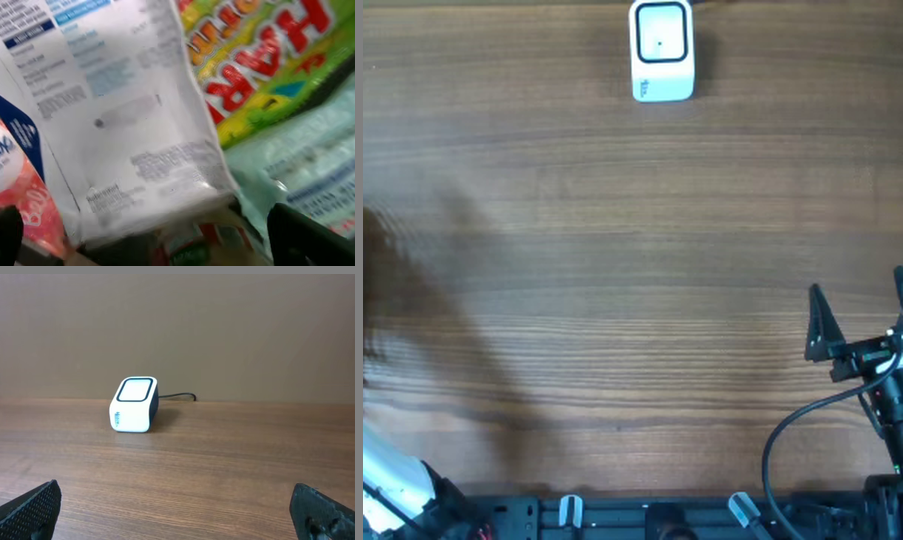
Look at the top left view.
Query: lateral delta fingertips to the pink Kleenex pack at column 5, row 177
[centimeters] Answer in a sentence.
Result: The lateral move that lines the hand up with the pink Kleenex pack at column 5, row 177 is 6.9 cm to the left.
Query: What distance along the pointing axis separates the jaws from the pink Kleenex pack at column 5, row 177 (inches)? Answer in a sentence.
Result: Along the tool axis, the pink Kleenex pack at column 5, row 177 sits beyond the tool tip by 1.0 in.
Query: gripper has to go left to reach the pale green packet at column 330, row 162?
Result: No.
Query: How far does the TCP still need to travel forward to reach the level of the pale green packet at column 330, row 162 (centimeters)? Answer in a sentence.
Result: The forward distance from the fingertips along the gripper's pointing direction to the pale green packet at column 330, row 162 is 2.1 cm.
